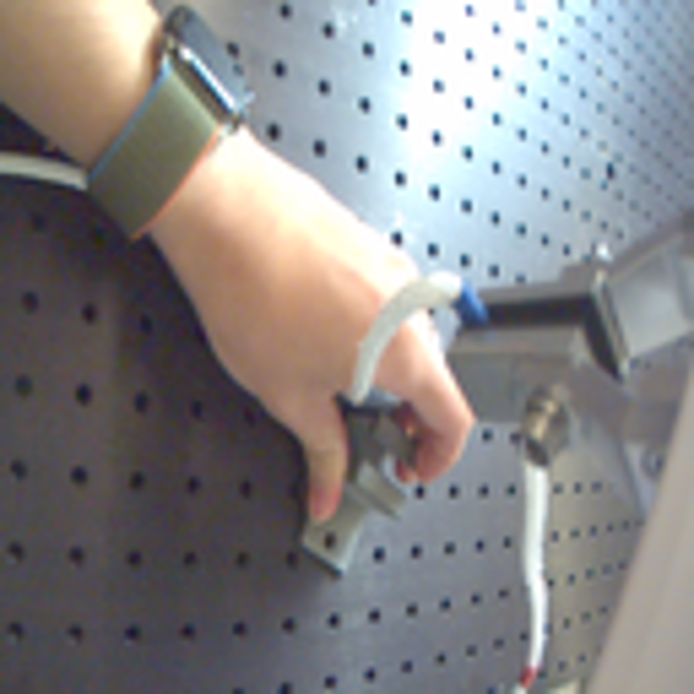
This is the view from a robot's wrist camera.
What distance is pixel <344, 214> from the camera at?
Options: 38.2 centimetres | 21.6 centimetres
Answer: 21.6 centimetres
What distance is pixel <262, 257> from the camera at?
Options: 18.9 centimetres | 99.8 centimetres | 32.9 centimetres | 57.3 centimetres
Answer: 18.9 centimetres
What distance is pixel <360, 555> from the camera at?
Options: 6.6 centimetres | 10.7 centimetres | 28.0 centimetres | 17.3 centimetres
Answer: 28.0 centimetres
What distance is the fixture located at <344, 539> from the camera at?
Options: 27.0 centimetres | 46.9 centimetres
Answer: 27.0 centimetres
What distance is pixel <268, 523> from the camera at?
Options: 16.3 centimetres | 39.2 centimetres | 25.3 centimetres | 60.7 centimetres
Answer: 25.3 centimetres
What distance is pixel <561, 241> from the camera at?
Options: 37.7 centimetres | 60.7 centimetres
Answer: 37.7 centimetres
